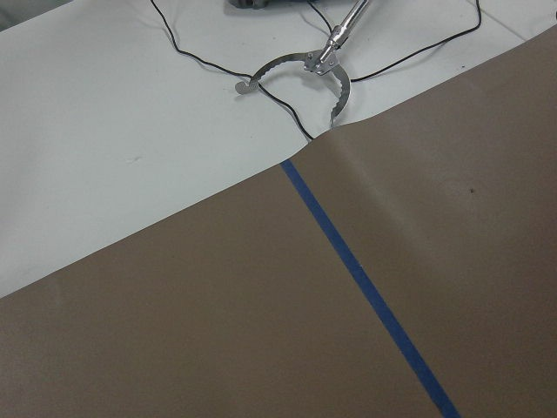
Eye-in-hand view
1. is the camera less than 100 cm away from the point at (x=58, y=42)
Yes
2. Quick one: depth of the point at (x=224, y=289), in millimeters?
Estimated at 329 mm.
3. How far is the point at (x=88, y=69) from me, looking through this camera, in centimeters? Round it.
About 69 cm from the camera.
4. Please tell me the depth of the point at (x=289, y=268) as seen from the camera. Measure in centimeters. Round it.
Estimated at 33 cm.
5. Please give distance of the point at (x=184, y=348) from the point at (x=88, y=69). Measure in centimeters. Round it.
Around 57 cm.
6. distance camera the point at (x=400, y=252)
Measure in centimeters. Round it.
Estimated at 32 cm.
